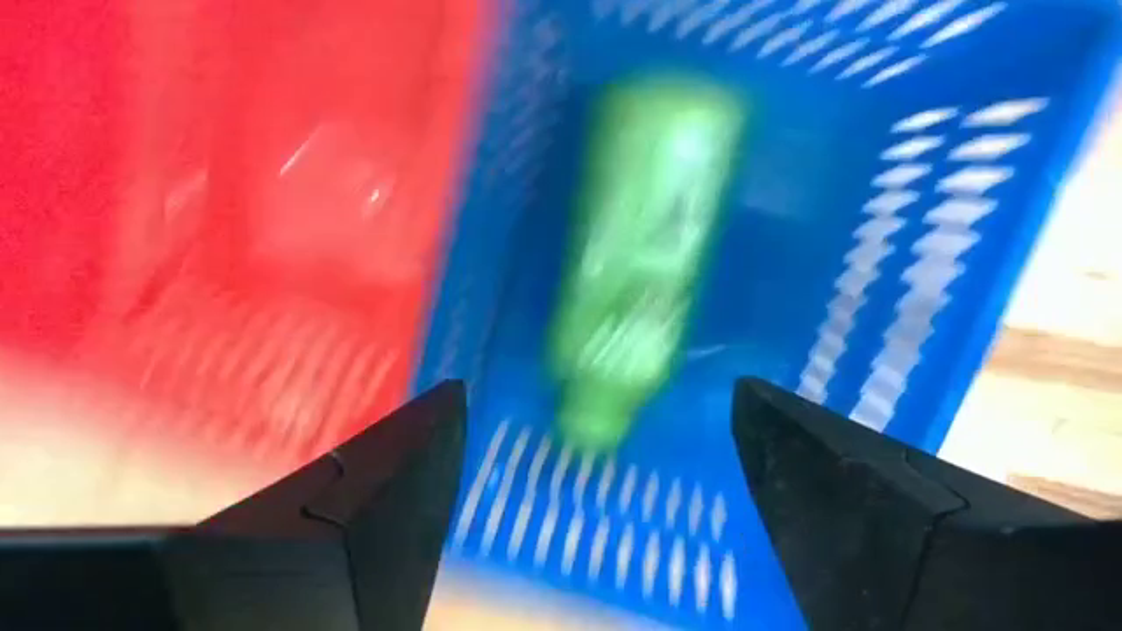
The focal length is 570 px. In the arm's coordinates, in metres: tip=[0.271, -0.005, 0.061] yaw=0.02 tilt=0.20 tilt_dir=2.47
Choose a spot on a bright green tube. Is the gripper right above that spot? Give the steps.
Bright green tube: at (640, 263)
Going straight down, the gripper lands at: (622, 346)
Gap right in the image ≈ 0.003 m
Gap up in the image ≈ 0.022 m
Image right, in the arm's axes = (cos(yaw), sin(yaw)) = (cos(0.02), sin(0.02)) = (1.000, 0.020)
Image up, in the arm's axes = (-sin(yaw), cos(yaw)) = (-0.020, 1.000)
Move = gap right * image right + gap up * image up = 0.003 * (1.000, 0.020) + 0.022 * (-0.020, 1.000) = (0.003, 0.022) m
Target = tip + move = (0.271, -0.005) + (0.003, 0.022) = (0.274, 0.017) m
Distance to move = sqrt(0.003^2 + 0.022^2) = 0.022 m
Lined up (within 0.02 m)? 0.022 >= 0.02, so no
